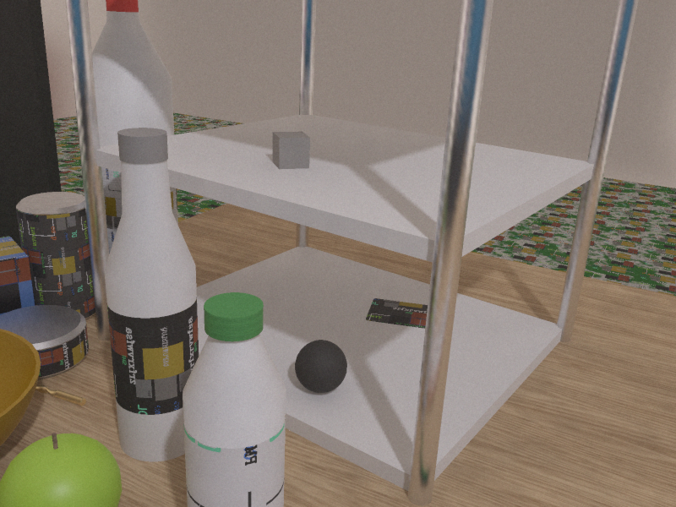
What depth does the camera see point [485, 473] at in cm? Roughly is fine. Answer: About 47cm
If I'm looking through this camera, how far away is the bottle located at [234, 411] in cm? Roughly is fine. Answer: About 32cm
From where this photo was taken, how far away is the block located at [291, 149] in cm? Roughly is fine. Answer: About 53cm
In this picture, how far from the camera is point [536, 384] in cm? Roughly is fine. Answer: About 59cm
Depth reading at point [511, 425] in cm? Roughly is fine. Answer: About 53cm
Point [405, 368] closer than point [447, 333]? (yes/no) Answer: No
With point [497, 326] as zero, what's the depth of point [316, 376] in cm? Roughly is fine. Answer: About -15cm
